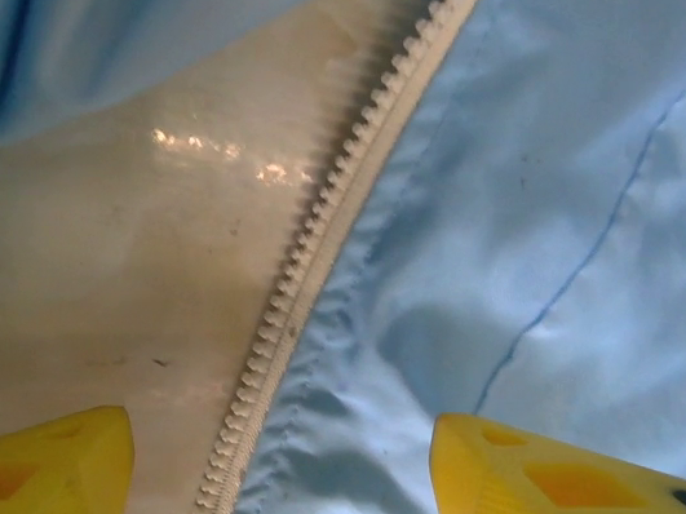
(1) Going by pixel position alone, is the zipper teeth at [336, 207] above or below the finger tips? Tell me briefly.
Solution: In the picture, the zipper teeth at [336, 207] is above the finger tips.
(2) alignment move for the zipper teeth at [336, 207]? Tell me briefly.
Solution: 1.1 centimetres right and 3.4 centimetres up.
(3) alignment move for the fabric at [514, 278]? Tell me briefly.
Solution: 5.3 centimetres right and 1.6 centimetres up.
